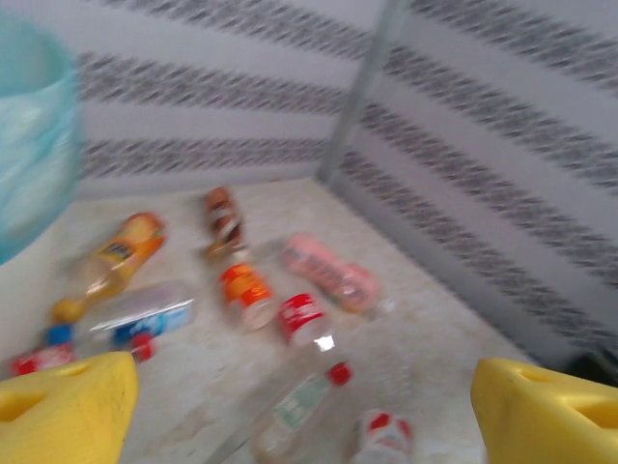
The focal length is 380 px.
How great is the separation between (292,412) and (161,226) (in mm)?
332

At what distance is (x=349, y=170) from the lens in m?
1.015

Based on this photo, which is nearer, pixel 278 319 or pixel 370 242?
pixel 278 319

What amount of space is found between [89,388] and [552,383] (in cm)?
9.3

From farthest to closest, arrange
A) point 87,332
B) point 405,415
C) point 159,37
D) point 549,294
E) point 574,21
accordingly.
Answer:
point 549,294
point 574,21
point 159,37
point 405,415
point 87,332

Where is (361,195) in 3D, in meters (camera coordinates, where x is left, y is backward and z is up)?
(-0.155, -1.002, 0.104)

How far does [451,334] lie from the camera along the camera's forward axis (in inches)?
27.09

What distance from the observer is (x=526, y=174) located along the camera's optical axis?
28.55 inches

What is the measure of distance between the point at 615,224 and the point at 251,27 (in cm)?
71.5

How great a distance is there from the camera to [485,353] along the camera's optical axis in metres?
0.677

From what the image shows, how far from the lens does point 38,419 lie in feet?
0.203

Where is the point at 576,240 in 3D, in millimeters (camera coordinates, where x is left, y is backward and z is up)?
(-503, -688, -9)

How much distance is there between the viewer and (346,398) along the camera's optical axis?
50.0 centimetres

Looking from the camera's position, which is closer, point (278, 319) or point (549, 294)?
point (278, 319)

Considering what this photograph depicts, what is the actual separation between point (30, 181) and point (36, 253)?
0.081m

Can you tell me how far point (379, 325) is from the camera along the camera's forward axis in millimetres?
641

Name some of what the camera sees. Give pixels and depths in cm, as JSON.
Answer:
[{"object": "teal-lined bin", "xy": [34, 135], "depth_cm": 24.9}]

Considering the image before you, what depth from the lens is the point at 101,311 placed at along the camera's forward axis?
437 mm
